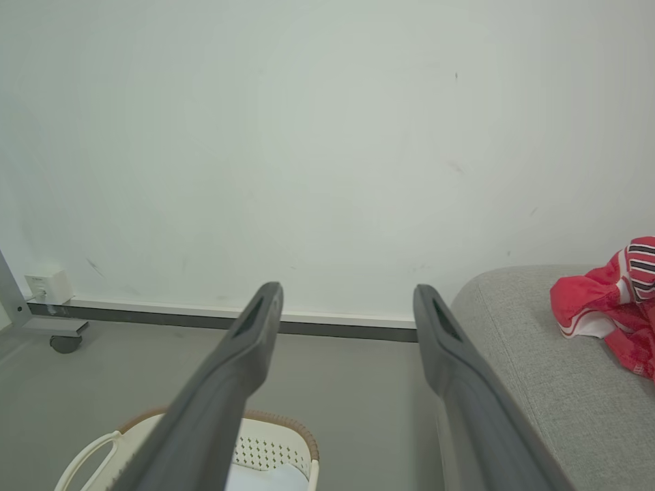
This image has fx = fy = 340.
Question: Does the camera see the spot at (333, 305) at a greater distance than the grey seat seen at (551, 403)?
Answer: Yes.

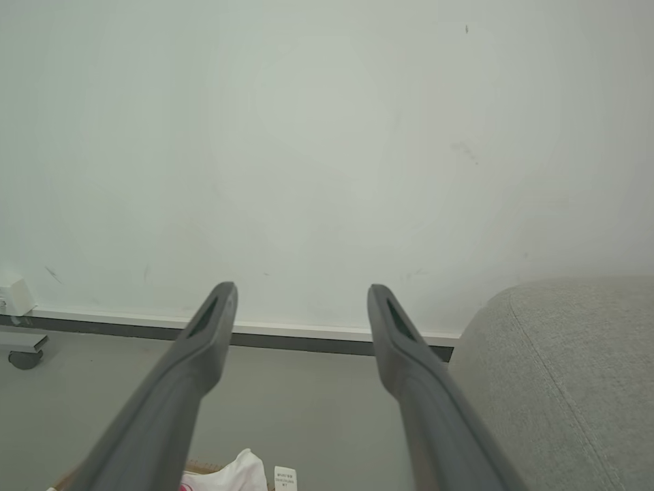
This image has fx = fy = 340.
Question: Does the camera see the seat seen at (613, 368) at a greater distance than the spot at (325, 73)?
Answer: No.

